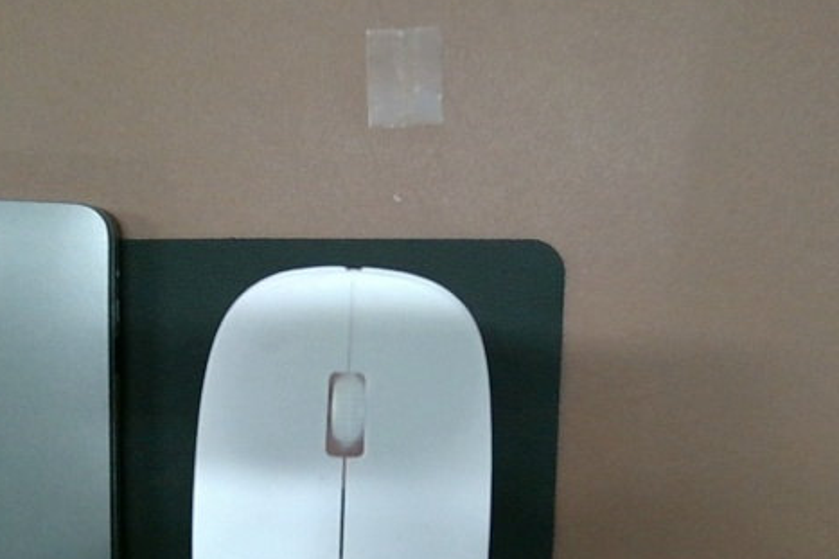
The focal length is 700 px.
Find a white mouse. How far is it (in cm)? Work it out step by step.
Position in the image: (340, 513)
Endpoints: (193, 522), (489, 522)
Span in the image = 489 - 193 = 296 px
Actual span ≈ 6.1 cm
Depth = focal length × actual span / span in the image = 700 × 6.1 / 296 = 14.4 cm
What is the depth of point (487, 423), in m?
0.146
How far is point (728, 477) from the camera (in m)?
0.232
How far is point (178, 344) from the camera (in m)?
0.232
